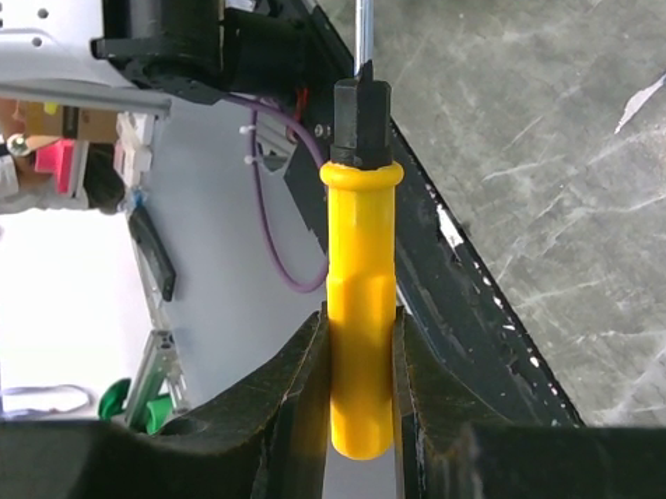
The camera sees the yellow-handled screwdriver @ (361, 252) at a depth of 13 cm.
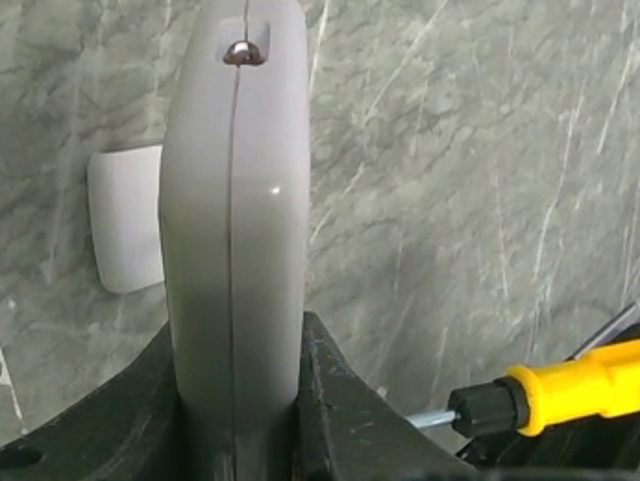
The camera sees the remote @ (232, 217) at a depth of 8 cm.
